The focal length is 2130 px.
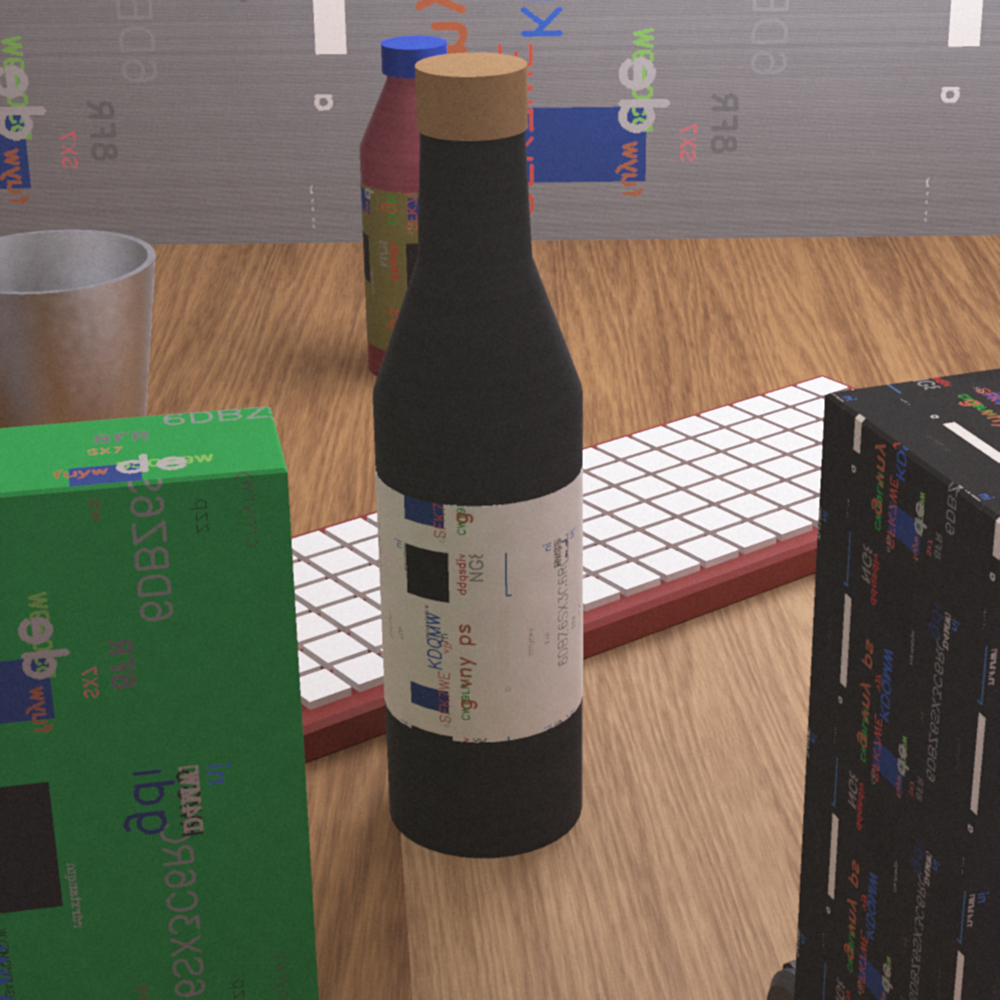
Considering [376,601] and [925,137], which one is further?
[925,137]

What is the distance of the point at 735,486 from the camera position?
848mm

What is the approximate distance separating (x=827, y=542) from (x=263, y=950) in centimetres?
17.1

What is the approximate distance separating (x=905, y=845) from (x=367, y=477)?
50.9cm

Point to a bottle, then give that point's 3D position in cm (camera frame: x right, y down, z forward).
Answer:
[479, 494], at (-0.6, -0.2, 58.7)

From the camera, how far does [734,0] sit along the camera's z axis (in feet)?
3.789

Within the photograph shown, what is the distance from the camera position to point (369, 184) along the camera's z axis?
0.974m

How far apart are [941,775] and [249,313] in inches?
29.44

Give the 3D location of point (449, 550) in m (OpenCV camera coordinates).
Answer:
(-0.014, 0.014, 0.595)

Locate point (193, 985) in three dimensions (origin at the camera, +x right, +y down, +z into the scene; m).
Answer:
(-0.072, 0.114, 0.501)

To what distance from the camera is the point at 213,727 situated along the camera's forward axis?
475 millimetres

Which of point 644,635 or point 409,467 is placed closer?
point 409,467

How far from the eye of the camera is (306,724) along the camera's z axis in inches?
26.85

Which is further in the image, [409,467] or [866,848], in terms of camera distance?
[409,467]

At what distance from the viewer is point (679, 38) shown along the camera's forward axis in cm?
116.4

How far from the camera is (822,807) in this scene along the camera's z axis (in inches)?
17.76

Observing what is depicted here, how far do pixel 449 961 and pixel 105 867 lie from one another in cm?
13.7

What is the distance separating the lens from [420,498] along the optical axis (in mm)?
593
